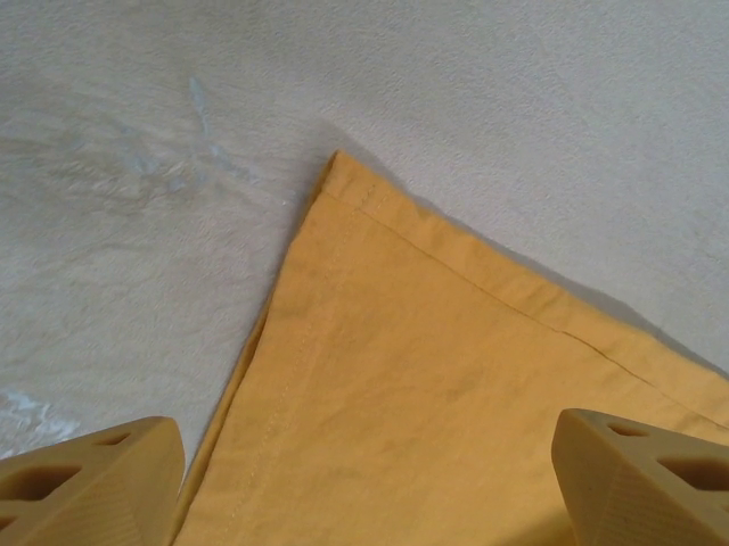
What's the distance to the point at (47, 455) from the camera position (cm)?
Approx. 7.4 centimeters.
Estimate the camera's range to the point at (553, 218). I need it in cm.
Approx. 18.2 centimeters.
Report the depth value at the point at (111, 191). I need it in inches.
Approx. 5.1 inches.
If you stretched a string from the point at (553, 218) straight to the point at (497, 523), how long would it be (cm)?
Approx. 13.9 centimeters.
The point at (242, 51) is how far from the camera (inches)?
Approx. 5.3 inches.
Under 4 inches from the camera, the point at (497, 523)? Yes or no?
No.
